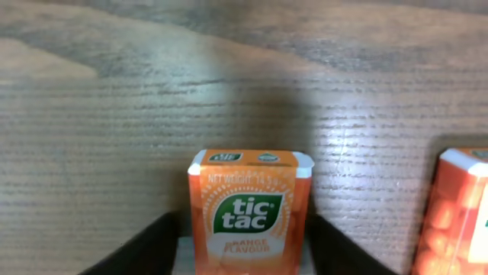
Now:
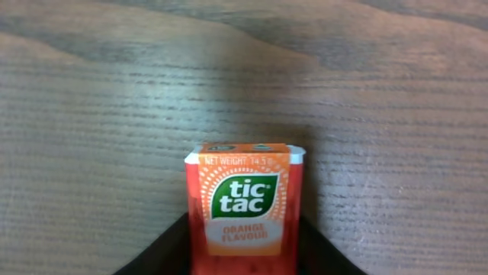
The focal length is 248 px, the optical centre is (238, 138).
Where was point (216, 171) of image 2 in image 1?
moved
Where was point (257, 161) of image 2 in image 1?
moved
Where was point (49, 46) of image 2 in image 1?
[301, 60]
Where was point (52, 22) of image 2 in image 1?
[308, 33]
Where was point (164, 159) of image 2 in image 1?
[407, 168]
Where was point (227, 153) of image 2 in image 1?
moved
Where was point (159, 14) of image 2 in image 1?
[427, 15]
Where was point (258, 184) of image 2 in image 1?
moved
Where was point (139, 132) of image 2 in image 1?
[385, 144]
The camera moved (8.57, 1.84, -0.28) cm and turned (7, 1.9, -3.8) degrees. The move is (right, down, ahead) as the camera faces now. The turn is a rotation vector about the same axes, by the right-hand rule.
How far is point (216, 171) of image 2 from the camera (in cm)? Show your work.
In image 1: it moved, so can't triangulate
Estimated depth: about 7.4 cm
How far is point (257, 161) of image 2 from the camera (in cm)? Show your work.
In image 1: it moved, so can't triangulate
Estimated depth: about 7.3 cm
